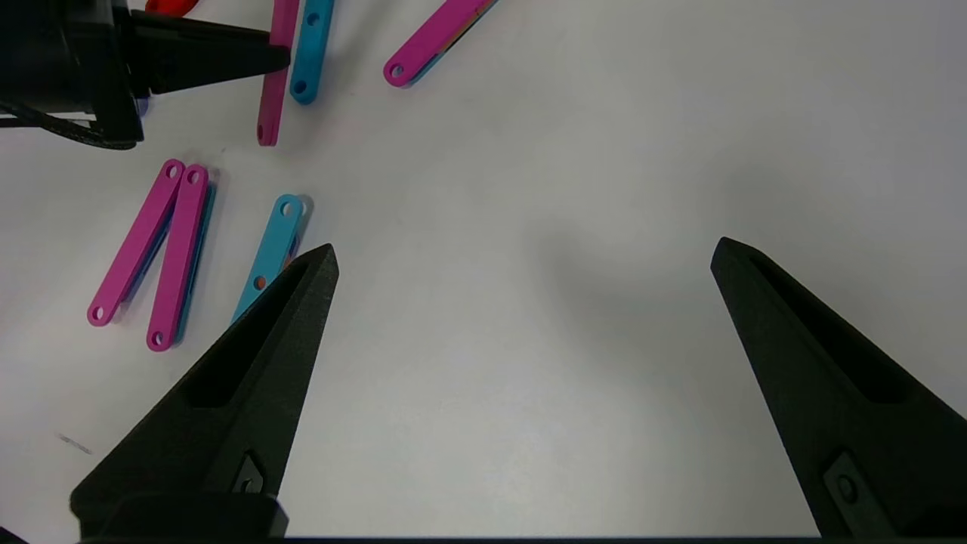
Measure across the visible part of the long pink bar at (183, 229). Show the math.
Physical size ≈ 12.9 cm
Endpoints: (158, 350), (198, 164)
Size in pixels = √((198 − 158)² + (350 − 164)²) = 190 px
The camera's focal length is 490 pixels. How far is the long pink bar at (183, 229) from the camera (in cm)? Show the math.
Distance from the camera = focal length × physical size / size in pixels = 490 × 12.9 / 190 = 33.3 cm
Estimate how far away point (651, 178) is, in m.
0.272
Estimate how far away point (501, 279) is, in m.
0.284
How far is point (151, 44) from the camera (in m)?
0.225
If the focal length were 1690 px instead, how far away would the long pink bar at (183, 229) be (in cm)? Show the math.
Distance from the camera = focal length × physical size / size in pixels = 1690 × 12.9 / 190 = 114.7 cm
